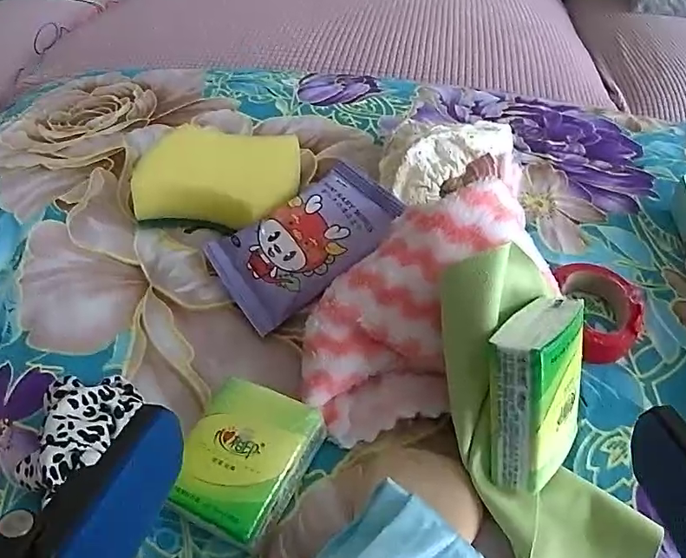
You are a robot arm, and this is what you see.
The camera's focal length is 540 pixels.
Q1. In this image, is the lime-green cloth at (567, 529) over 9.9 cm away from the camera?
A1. Yes

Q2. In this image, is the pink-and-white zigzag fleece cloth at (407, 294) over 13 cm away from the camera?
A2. Yes

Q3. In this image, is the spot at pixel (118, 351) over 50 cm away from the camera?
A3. No

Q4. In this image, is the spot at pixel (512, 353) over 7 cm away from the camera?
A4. Yes

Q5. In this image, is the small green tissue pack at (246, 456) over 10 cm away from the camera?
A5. Yes

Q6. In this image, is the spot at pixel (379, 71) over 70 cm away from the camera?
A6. No

